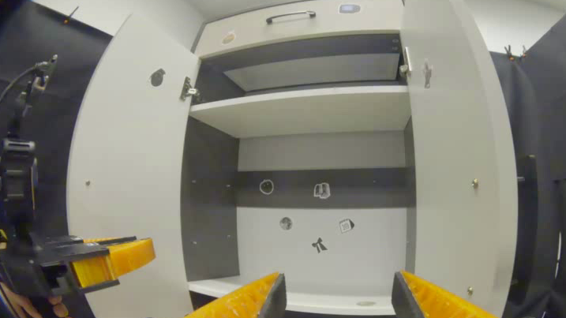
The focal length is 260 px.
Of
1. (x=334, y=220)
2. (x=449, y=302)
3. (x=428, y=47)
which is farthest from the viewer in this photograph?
(x=334, y=220)

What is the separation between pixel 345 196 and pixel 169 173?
44.7 cm

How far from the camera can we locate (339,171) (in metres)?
0.670

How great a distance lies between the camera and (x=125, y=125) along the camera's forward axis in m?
0.396

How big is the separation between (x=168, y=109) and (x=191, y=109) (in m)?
0.057

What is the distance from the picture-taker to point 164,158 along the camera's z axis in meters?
0.490

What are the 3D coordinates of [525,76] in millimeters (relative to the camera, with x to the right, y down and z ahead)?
(983, -447, 645)

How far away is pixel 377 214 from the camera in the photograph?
617mm

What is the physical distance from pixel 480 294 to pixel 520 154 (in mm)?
899

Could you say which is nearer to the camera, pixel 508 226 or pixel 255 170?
pixel 508 226

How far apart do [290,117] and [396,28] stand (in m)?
0.311

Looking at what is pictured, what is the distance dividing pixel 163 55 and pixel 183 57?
63 millimetres

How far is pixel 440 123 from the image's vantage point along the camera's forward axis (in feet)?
0.740

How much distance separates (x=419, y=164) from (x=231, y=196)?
0.542 metres

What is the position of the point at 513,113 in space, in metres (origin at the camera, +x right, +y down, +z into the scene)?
(0.855, -0.230, 0.652)

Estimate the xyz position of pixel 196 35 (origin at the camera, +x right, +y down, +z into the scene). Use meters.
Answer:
(-0.248, -0.373, 0.578)

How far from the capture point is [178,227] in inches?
20.36

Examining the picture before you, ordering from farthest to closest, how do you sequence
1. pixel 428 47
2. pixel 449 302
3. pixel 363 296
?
pixel 363 296 > pixel 428 47 > pixel 449 302

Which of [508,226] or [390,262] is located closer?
[508,226]

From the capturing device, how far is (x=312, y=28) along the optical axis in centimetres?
45.0

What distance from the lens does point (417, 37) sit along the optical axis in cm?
27.7

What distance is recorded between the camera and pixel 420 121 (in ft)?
1.048

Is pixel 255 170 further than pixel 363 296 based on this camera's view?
Yes
